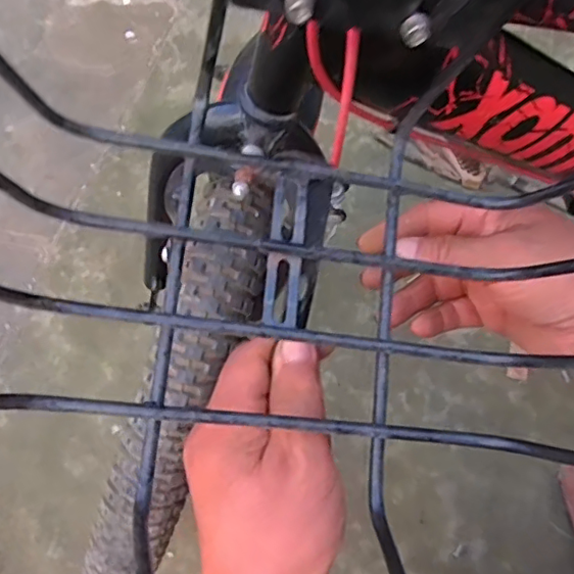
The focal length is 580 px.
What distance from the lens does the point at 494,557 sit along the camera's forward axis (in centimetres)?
69.3

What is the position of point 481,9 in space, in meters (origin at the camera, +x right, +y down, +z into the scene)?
(0.067, -0.096, 0.199)

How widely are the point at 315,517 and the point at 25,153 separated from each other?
39.57 inches

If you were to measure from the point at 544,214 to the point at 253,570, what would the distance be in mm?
217

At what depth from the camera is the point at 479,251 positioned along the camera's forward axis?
0.977ft

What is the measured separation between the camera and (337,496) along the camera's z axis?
0.248 m

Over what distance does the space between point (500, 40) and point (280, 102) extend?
12.7cm

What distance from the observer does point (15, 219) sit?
3.180 feet

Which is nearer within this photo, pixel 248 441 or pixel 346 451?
pixel 248 441

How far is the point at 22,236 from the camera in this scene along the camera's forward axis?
0.947 metres

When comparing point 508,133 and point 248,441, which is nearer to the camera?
point 248,441

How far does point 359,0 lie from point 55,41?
118.4 cm

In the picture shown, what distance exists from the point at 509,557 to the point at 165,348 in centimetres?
62.6

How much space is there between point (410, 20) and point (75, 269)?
822 millimetres

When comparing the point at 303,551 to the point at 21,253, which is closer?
the point at 303,551

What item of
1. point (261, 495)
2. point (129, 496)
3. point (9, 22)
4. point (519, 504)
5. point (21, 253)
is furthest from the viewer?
point (9, 22)

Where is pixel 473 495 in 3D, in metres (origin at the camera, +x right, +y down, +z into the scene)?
(0.232, 0.259, 0.716)

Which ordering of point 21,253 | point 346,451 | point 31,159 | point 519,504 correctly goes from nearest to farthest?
1. point 519,504
2. point 346,451
3. point 21,253
4. point 31,159

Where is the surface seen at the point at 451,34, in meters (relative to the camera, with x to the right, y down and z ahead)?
(0.060, -0.092, 0.211)

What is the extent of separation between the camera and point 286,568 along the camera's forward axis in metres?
0.231

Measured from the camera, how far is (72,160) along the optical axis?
102.4 centimetres

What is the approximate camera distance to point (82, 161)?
1.015 m

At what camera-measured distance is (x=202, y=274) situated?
0.360 meters
